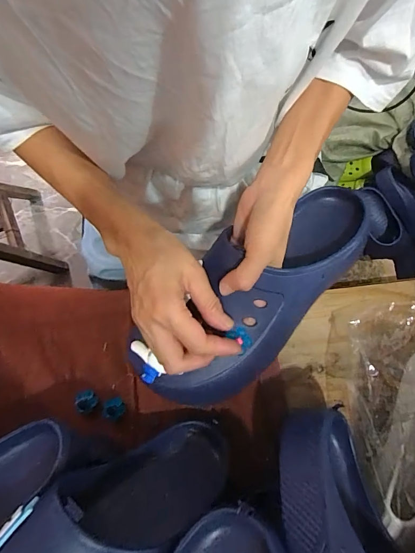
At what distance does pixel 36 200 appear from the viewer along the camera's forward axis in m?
1.206

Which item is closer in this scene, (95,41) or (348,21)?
(95,41)

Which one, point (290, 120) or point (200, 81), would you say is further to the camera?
point (290, 120)

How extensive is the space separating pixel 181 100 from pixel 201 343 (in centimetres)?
19.2

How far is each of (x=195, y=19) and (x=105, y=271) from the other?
0.438 m

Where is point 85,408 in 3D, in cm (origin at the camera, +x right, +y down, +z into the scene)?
(-13.6, 14.6, 43.2)

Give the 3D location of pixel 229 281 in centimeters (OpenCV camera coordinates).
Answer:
(2.0, 0.2, 29.1)

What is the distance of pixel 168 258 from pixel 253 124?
0.134 metres

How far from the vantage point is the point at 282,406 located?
0.404 meters

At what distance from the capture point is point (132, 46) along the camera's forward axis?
0.629 feet

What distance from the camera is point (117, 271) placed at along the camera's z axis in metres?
0.562

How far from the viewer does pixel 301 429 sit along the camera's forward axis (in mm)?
300

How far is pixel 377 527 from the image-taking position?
0.997ft

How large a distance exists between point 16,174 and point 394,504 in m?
1.407

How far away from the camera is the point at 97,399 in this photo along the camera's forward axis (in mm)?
434

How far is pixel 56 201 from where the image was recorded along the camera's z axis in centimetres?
120.8

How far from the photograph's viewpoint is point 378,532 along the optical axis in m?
0.301

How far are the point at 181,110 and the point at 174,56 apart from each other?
0.054 meters

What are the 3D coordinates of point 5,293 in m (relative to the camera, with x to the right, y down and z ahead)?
(-0.268, 0.016, 0.492)

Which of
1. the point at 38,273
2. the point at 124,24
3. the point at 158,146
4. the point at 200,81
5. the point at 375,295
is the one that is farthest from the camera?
the point at 38,273

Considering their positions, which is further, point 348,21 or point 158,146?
point 158,146

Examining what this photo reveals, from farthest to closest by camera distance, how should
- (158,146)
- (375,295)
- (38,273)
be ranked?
(38,273) → (375,295) → (158,146)

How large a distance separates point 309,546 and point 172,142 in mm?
336
